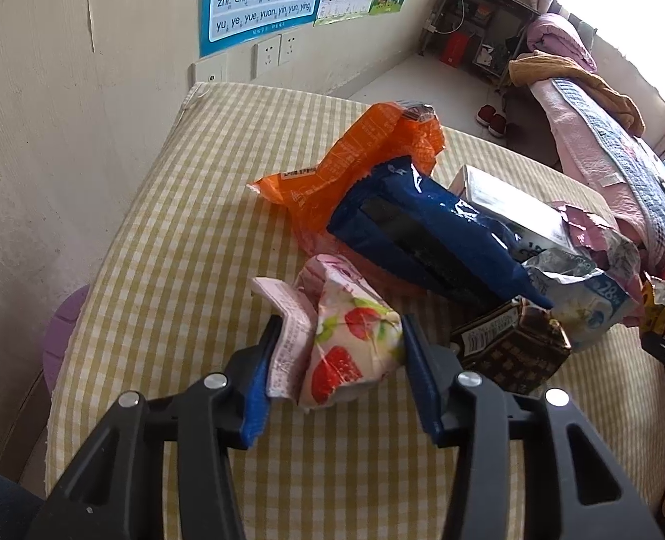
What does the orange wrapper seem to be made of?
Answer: It seems to be made of thin, shiny plastic film.
Which is farther away in this picture, the white carton at (x=505, y=203) or the small brown carton at (x=510, y=346)?
Answer: the white carton
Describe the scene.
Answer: A two-fingered gripper is over a table with a checked covering, with a crumpled wrapper between its fingers. Other colourful wrappers and packaging lie in a pile nearby. Behind the table are a wall with posters and sockets, a bed and a pair of red shoes on the floor.
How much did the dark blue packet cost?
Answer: Can't tell from the photo.
